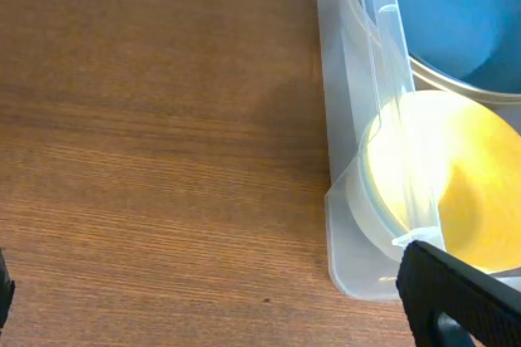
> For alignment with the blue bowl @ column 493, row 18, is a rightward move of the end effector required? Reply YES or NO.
YES
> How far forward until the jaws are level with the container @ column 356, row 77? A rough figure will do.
roughly 8 inches
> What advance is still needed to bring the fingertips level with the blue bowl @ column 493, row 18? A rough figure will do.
roughly 12 inches
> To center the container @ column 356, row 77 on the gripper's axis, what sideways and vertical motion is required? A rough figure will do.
4 inches to the right, 1 inch down
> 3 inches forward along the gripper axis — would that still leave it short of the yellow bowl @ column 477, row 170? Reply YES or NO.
YES
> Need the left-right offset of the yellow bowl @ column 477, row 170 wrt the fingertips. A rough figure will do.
8 inches to the right
